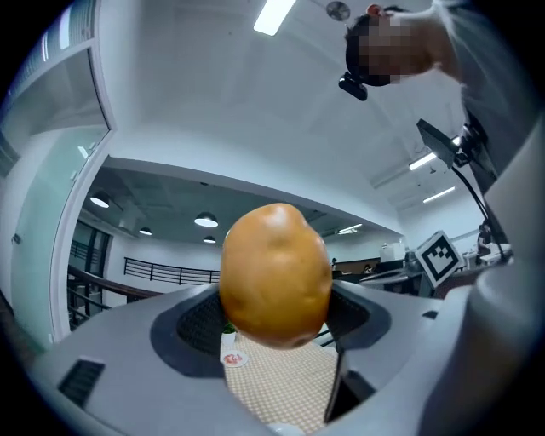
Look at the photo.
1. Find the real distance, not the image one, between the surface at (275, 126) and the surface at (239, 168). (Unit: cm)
134.3 cm
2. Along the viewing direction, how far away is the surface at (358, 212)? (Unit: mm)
2282 mm
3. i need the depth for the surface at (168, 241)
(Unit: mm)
4976 mm
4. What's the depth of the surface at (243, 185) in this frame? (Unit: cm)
140.0 cm
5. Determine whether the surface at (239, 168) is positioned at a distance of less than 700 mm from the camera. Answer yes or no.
No
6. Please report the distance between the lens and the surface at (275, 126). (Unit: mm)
2031 mm
